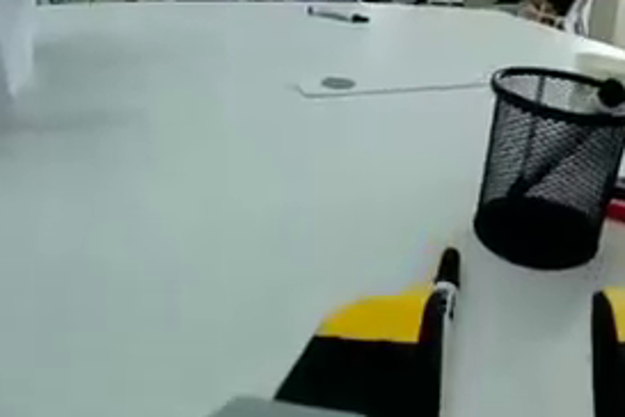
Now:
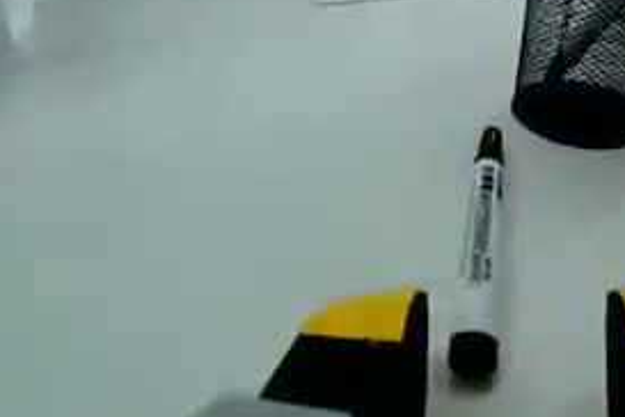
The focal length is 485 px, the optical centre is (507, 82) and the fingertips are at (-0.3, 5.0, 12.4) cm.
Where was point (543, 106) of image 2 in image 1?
[503, 222]
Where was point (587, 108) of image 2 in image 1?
[544, 226]
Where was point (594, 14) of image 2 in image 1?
[553, 146]
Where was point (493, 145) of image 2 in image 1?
[450, 267]
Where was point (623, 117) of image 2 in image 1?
[579, 236]
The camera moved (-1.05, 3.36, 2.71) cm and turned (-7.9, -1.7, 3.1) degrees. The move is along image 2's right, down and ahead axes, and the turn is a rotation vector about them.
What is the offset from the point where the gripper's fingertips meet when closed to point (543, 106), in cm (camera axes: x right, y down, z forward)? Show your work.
Match in image 1: (503, 222)
Lens distortion: too large to triangulate
Depth by eye ≈ 25.1 cm
Right of the camera = (x - centre x) · depth / focal length = (543 - 507) · 25.1 / 485 = 1.9 cm
Down from the camera = (y - centre y) · depth / focal length = (106 - 82) · 25.1 / 485 = 1.2 cm
From the fingertips = (right, down, depth) - fingertips = (1.9, 1.2, 25.1) - (-0.3, 5.0, 12.4) = (2.2, -3.8, 12.7) cm
Would the fingertips close on that exact spot? no
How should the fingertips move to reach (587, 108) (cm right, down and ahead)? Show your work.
Match in image 1: (544, 226)
Lens distortion: too large to triangulate
Depth by eye ≈ 24.2 cm
Right of the camera = (x - centre x) · depth / focal length = (587 - 507) · 24.2 / 485 = 4.0 cm
Down from the camera = (y - centre y) · depth / focal length = (108 - 82) · 24.2 / 485 = 1.3 cm
From the fingertips = (right, down, depth) - fingertips = (4.0, 1.3, 24.2) - (-0.3, 5.0, 12.4) = (4.3, -3.7, 11.8) cm
Would the fingertips close on that exact spot? no
